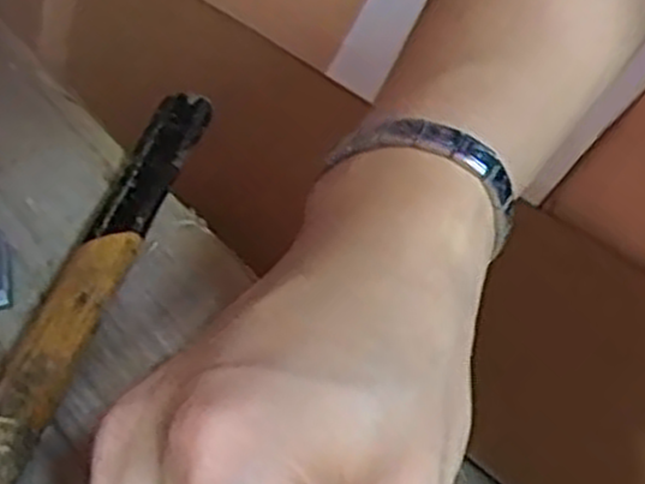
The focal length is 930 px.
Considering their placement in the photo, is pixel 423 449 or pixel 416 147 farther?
pixel 416 147

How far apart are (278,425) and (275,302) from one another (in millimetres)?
38

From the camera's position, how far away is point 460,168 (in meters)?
0.231

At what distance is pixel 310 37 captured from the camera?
5.943 ft

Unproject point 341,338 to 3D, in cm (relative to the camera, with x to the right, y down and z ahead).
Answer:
(0.4, 1.9, 18.5)

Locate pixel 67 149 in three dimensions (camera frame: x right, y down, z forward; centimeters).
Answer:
(-10.3, -3.7, 38.6)

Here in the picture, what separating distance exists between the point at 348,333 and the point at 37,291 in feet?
0.596

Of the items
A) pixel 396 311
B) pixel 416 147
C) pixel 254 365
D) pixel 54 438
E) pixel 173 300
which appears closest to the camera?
pixel 254 365

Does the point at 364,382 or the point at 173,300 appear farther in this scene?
the point at 173,300

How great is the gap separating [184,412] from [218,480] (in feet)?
0.046

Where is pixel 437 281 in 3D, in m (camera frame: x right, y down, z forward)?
(0.026, 0.009, 0.211)

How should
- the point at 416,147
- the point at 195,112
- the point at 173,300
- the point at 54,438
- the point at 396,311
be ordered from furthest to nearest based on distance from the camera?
1. the point at 195,112
2. the point at 173,300
3. the point at 54,438
4. the point at 416,147
5. the point at 396,311

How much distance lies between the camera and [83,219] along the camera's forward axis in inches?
14.15

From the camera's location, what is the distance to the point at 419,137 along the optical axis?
0.773 feet

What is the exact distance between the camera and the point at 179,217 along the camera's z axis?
35.8 centimetres

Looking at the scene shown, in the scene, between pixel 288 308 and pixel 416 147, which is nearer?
pixel 288 308

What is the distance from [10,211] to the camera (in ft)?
1.182

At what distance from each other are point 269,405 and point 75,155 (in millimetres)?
242

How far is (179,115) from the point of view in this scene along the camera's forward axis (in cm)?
38.2

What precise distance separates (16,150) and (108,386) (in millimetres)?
128

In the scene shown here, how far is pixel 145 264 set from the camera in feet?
1.110

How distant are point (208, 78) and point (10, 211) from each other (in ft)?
4.525

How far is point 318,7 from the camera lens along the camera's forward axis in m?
1.798
